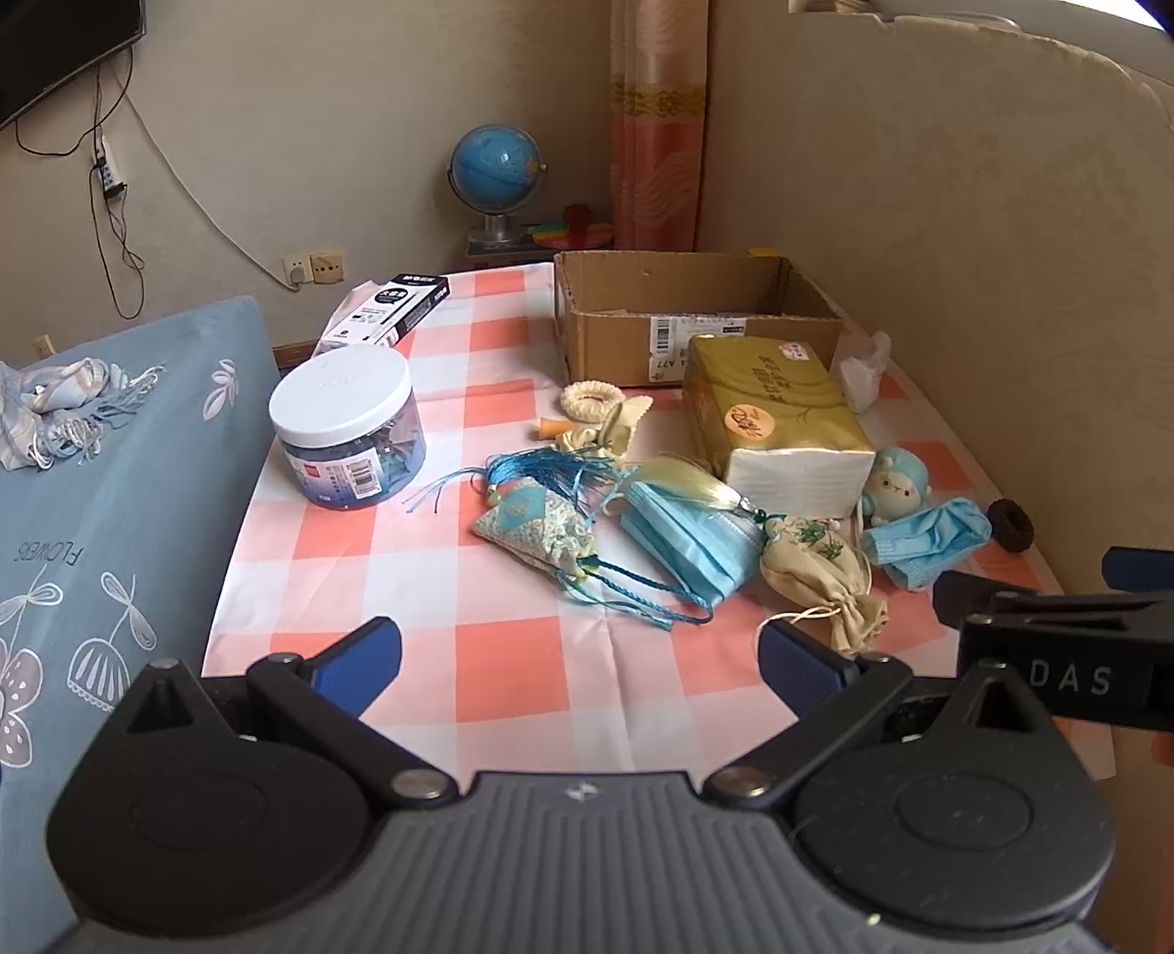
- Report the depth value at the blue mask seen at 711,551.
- Roughly 11.3 in.
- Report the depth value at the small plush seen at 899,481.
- Roughly 12.0 in.
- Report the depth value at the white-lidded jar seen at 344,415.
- Roughly 12.1 in.
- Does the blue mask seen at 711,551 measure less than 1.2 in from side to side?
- no
